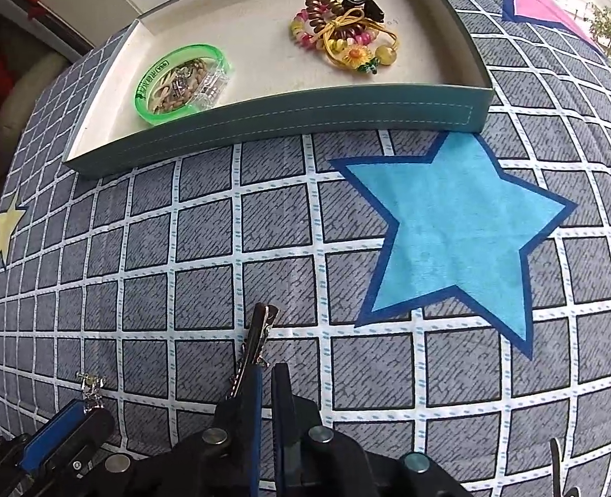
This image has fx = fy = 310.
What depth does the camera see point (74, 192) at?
22.4 centimeters.

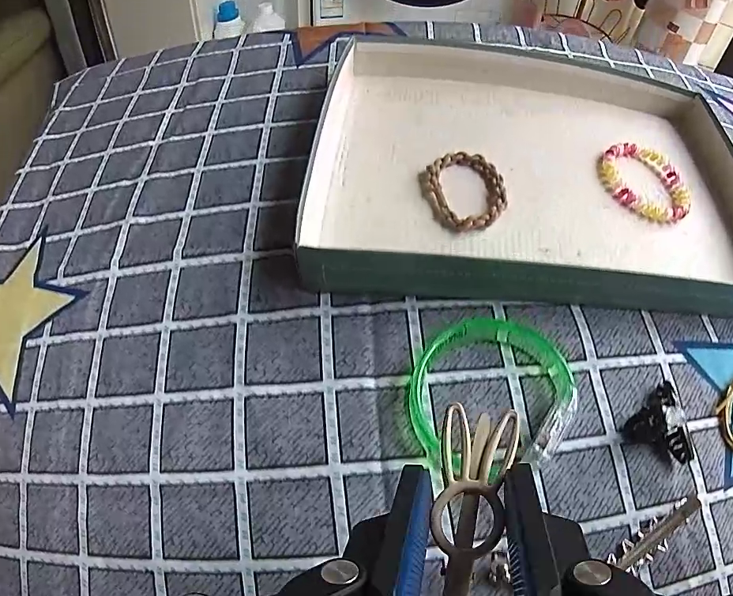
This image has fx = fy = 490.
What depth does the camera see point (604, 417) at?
20.5 centimeters.

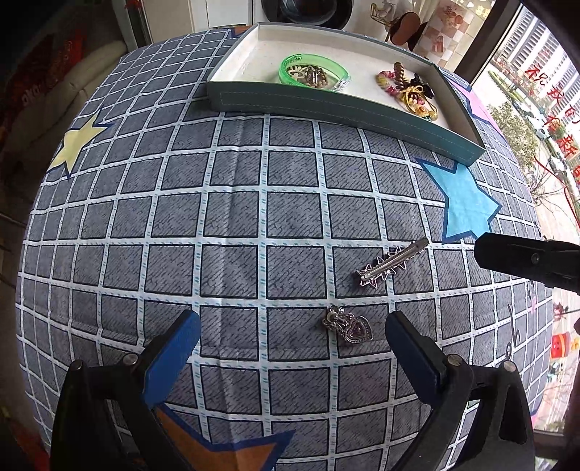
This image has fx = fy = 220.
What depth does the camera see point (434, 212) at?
16.3 centimeters.

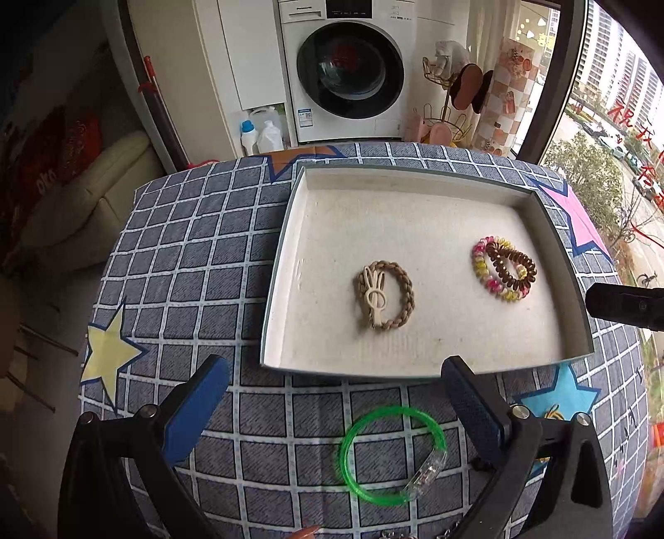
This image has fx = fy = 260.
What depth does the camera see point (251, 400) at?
17.5 centimeters.

